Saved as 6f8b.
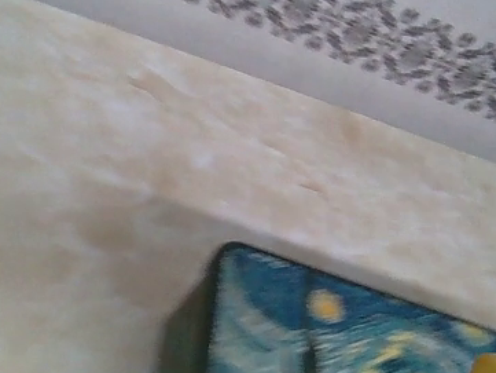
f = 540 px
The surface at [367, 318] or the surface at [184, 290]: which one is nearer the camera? surface at [367, 318]
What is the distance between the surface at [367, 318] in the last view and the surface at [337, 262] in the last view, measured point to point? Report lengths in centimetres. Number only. 13.4
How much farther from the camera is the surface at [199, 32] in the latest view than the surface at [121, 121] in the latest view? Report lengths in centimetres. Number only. 8.3
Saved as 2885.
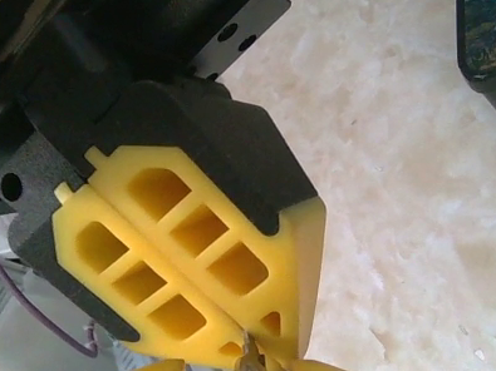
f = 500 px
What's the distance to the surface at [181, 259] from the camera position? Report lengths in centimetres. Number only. 10.2
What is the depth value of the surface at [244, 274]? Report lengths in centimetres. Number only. 10.5
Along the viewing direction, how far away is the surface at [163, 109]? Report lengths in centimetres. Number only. 9.2
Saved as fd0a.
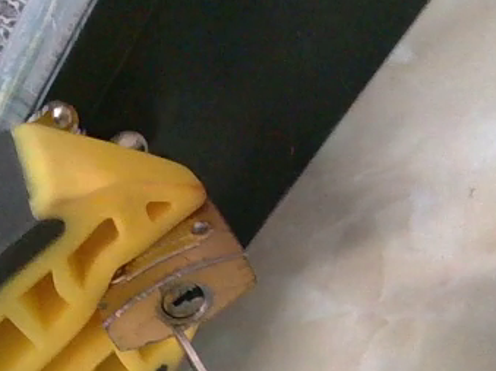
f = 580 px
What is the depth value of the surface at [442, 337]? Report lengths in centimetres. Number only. 12.7
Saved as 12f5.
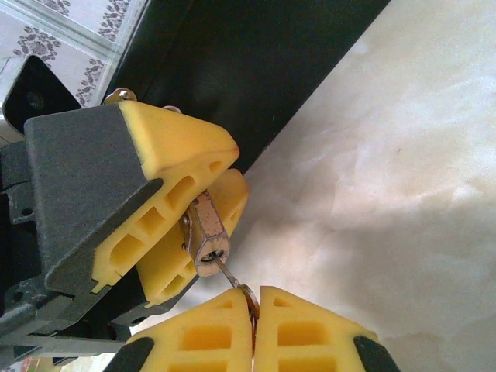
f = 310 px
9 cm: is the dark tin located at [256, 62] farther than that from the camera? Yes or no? Yes
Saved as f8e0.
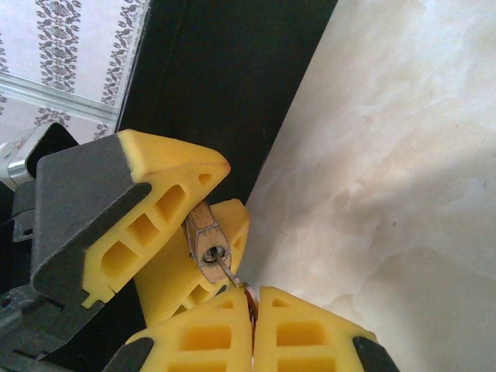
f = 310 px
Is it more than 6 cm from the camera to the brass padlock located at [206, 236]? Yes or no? Yes
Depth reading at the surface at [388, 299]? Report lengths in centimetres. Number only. 9.8
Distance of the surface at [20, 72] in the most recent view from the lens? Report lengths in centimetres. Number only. 69.9
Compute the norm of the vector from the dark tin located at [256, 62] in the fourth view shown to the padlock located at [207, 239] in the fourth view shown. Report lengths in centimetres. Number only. 8.3
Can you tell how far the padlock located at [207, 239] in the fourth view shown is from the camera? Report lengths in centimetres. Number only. 10.1
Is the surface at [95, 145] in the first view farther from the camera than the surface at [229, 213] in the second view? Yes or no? Yes
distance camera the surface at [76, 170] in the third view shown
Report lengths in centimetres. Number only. 10.1
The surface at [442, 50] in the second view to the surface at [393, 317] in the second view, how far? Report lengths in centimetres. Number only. 20.8
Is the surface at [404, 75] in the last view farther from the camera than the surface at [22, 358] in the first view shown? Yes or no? No
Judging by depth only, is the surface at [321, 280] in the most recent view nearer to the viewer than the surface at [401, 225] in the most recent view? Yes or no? No
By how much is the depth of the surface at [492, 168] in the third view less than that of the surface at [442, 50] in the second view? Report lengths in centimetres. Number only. 25.0
